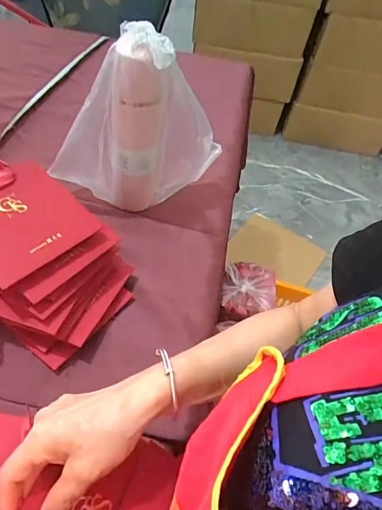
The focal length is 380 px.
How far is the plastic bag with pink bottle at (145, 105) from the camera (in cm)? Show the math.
Edges: (171, 41), (94, 196)
Physical size ≈ 24.4 cm
Size in pixels = √((171 − 94)² + (196 − 41)²) = 173 px
Distance = focal length × physical size ÷ size in pixels = 380 × 24.4 ÷ 173 = 53.6 cm
